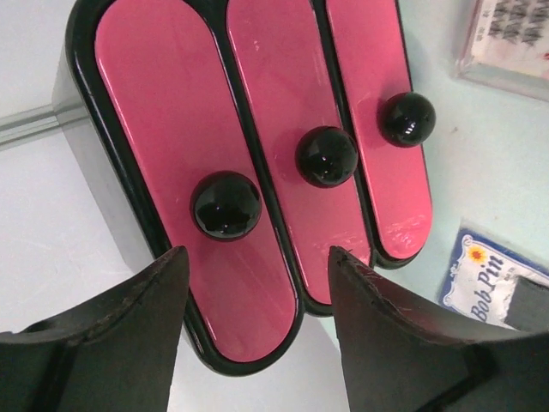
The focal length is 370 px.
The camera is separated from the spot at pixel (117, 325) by 7 cm.
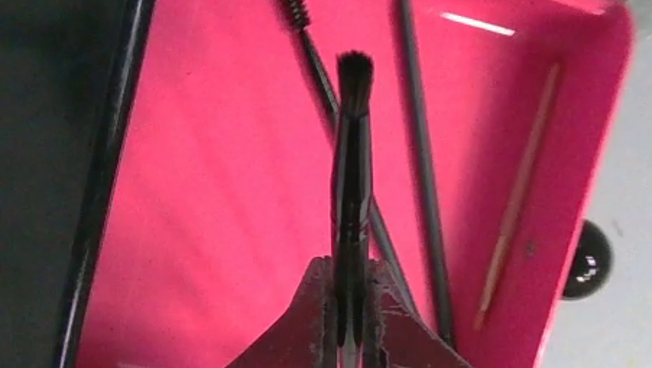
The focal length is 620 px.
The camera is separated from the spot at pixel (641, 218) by 32 cm.
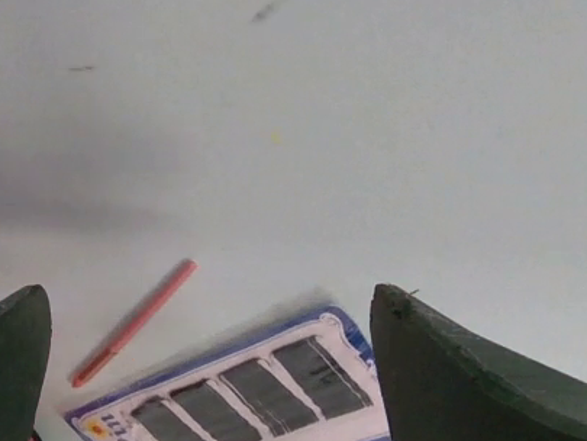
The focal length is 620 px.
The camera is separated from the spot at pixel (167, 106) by 22 cm.
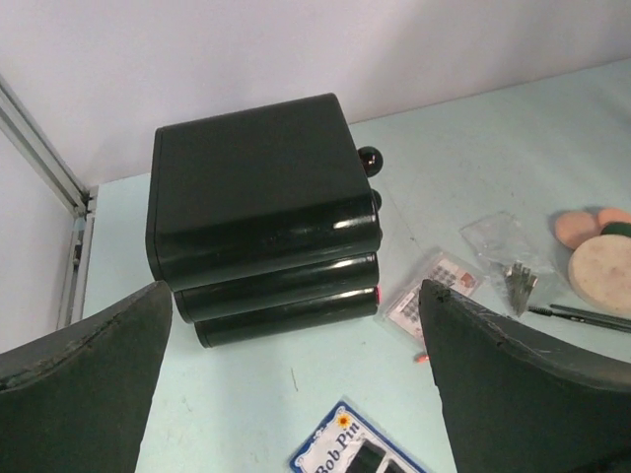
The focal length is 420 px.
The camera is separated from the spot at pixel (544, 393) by 7 cm.
